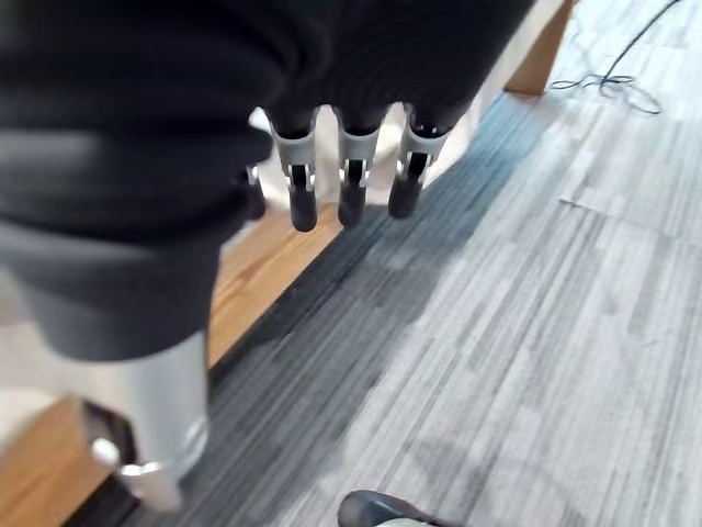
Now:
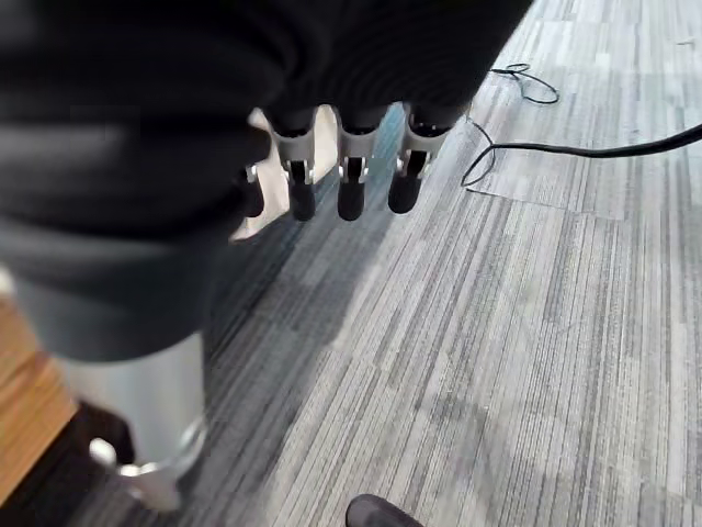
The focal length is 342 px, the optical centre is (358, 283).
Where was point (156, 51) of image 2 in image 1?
[56, 74]
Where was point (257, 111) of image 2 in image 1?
on the gripper
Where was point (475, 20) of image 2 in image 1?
on the gripper
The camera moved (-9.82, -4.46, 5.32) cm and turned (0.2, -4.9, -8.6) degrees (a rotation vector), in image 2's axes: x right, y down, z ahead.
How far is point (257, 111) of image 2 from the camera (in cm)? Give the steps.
Same point in image 1: it moves with the camera, so can't triangulate
Estimated depth ≈ 9.8 cm
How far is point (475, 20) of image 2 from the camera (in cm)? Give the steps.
Same point in image 1: it moves with the camera, so can't triangulate
Estimated depth ≈ 4.8 cm
